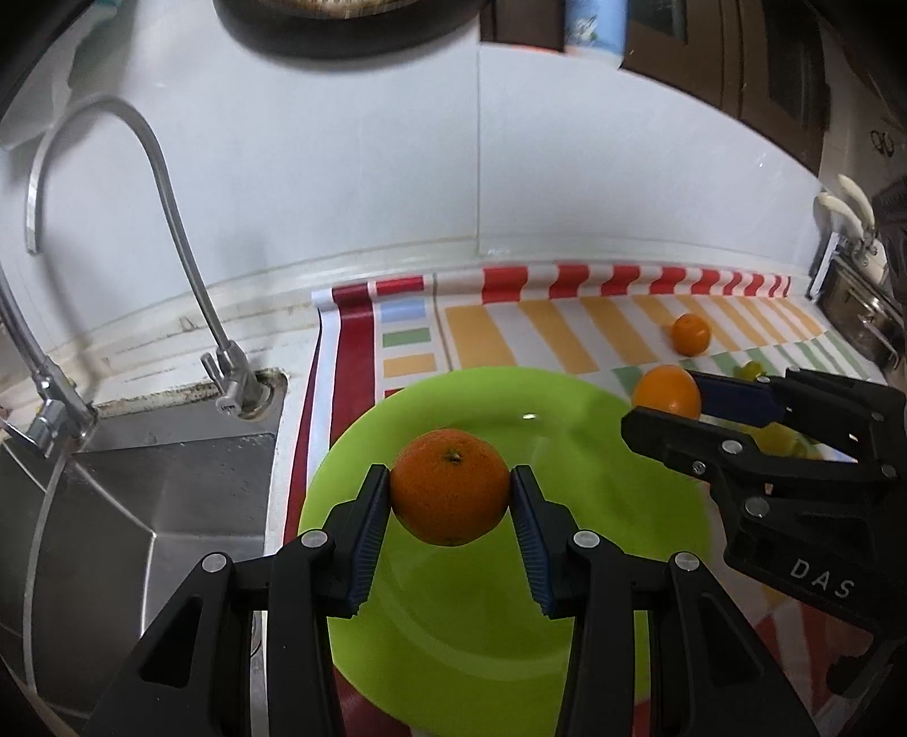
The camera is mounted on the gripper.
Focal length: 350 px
> what is distance of the green plate at [452, 646] to the camera
~12.6 cm
> I need the width of the large orange at [448, 479].
~3.8 cm
